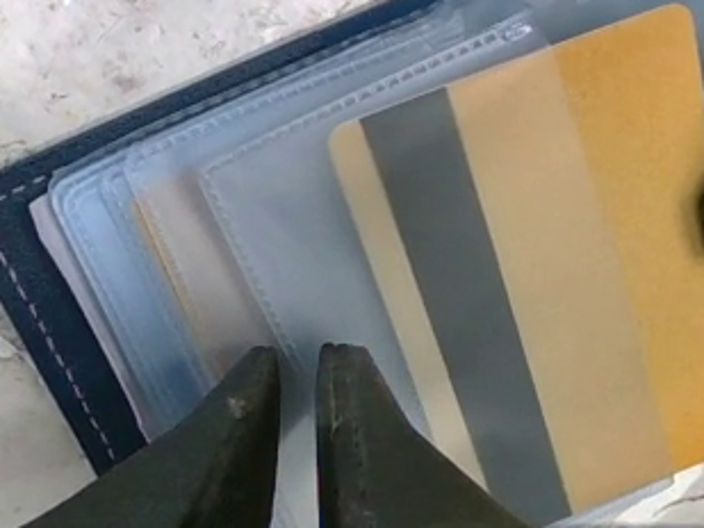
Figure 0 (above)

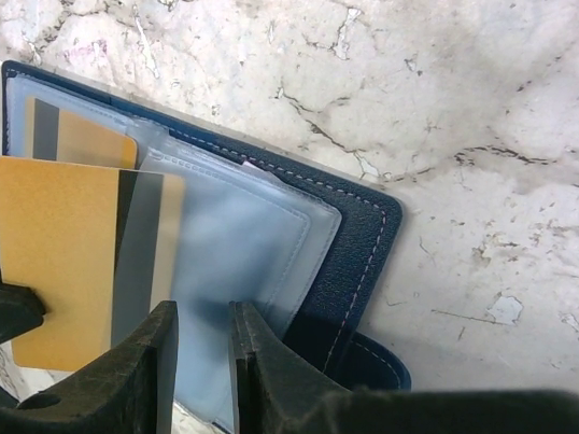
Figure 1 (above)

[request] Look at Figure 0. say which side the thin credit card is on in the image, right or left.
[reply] right
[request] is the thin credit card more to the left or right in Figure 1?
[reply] left
